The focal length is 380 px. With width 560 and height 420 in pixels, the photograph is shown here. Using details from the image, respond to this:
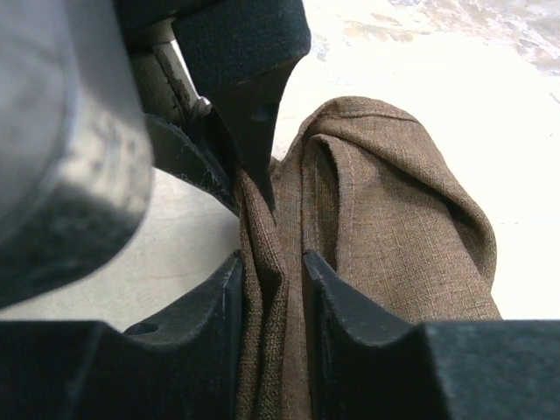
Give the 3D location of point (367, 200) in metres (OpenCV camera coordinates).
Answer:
(0.040, -0.004, 0.171)

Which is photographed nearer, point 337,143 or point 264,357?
point 264,357

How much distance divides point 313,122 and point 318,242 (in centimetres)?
5.7

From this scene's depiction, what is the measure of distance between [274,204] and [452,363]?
0.132 m

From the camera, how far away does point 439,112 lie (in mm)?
257

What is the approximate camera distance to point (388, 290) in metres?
0.158

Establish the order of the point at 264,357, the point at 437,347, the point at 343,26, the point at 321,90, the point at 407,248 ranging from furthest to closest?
the point at 343,26 > the point at 321,90 > the point at 407,248 > the point at 264,357 > the point at 437,347

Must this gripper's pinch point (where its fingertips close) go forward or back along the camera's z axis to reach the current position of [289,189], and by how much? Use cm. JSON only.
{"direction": "forward", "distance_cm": 2.5}

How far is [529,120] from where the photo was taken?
26.0cm

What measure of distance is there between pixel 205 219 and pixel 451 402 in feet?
0.576

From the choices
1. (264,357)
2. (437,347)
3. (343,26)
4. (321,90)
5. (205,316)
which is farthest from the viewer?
(343,26)

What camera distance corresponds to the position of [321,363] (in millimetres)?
85

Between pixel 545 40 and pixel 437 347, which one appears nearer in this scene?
pixel 437 347

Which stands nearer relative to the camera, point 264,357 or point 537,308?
point 264,357

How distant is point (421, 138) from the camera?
0.185 m

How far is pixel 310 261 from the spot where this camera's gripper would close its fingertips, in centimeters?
2.6

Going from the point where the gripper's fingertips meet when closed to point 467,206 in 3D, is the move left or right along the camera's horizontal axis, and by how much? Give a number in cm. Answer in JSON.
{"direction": "right", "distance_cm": 8.5}

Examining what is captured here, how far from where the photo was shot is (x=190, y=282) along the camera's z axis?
0.178 m

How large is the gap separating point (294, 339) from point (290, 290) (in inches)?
0.76

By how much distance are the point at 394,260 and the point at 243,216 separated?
0.067m

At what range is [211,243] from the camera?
0.190 m

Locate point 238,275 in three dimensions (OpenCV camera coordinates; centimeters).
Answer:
(-1.2, 2.0, 11.4)

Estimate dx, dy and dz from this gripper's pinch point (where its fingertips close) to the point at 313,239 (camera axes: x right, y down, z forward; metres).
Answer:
(0.017, -0.005, 0.018)

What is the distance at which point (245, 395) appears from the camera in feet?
0.410

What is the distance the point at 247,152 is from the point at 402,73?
0.194 metres

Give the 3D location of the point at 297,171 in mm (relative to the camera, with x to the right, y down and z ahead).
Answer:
(8, -18, 178)

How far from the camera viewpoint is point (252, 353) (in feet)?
0.427
